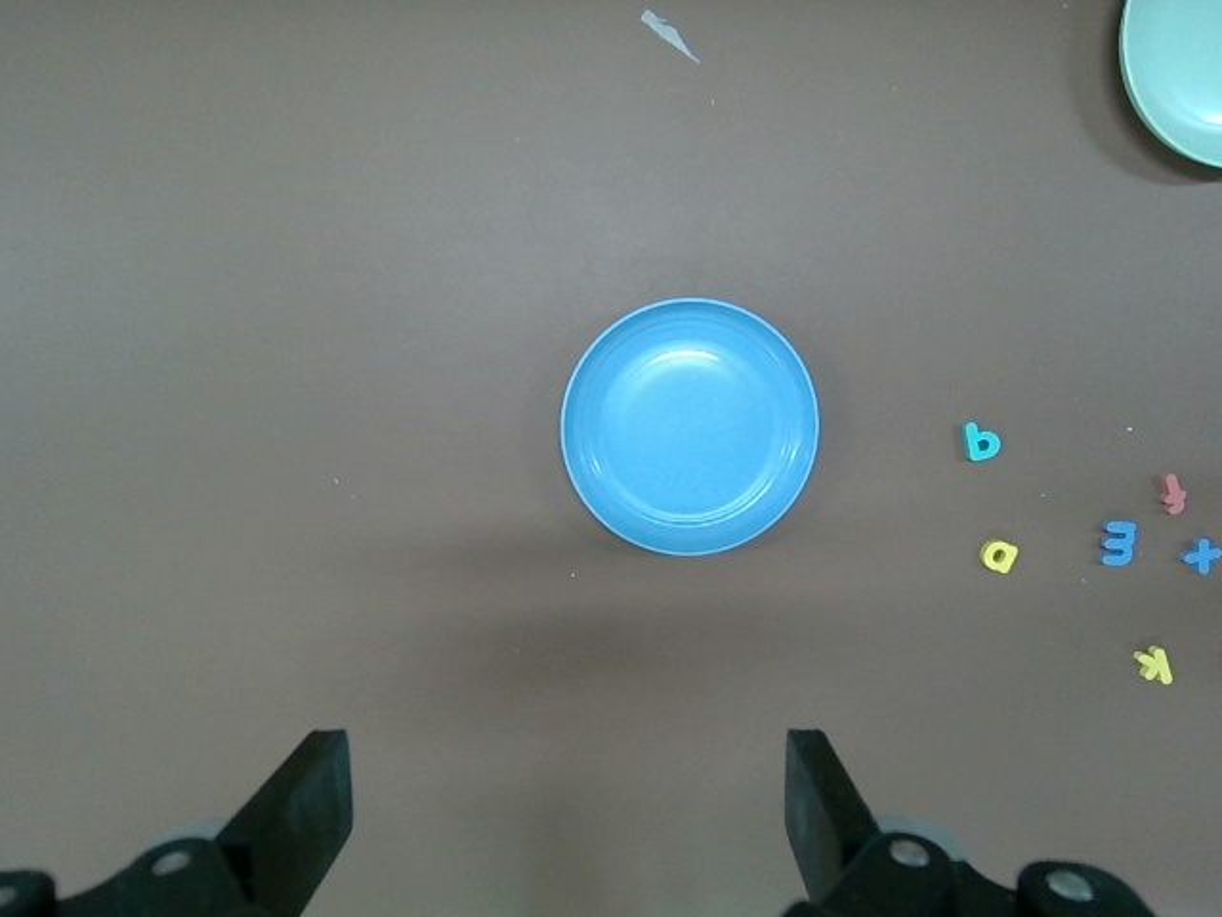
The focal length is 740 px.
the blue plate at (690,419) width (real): 19.6 centimeters
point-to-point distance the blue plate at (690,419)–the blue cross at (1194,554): 43.1 centimeters
